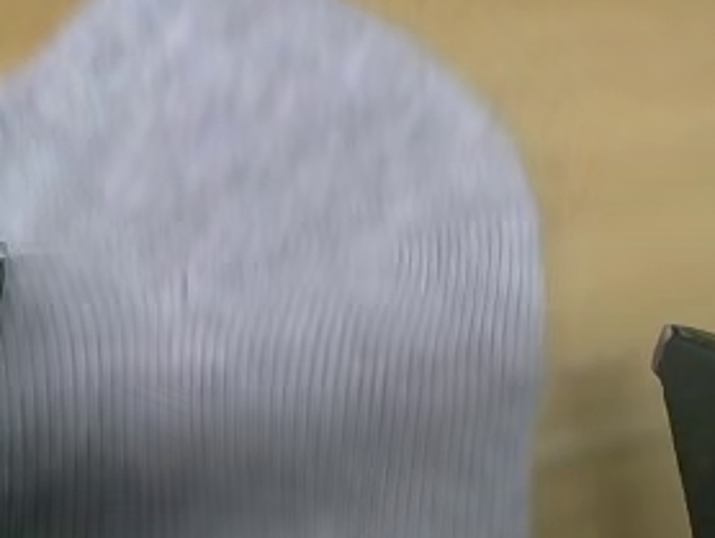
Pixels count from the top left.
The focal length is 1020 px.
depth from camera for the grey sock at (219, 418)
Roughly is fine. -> It's 11 cm away.
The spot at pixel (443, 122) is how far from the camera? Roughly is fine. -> It's roughly 13 cm from the lens.
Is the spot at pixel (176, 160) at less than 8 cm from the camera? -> no
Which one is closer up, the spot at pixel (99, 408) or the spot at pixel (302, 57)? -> That's the spot at pixel (99, 408).
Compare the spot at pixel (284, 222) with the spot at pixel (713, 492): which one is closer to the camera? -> It looks like the spot at pixel (713, 492) is nearer.
